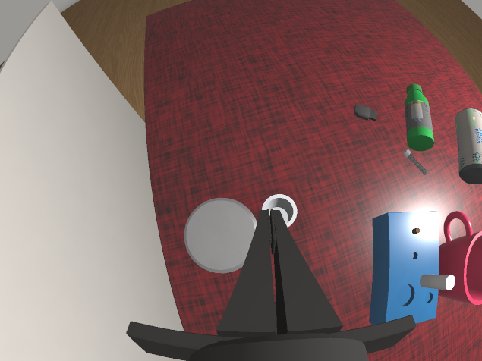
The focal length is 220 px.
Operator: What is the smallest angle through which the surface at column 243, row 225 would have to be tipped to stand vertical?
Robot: ~90 degrees
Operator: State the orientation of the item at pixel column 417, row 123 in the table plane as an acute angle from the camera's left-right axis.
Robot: ~72 degrees
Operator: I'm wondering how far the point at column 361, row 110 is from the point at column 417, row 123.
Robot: ~9.0 cm
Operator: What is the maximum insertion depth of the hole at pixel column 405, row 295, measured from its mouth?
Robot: ~0.7 cm
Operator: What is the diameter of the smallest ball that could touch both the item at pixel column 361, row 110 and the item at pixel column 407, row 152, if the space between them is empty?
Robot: ~6.6 cm
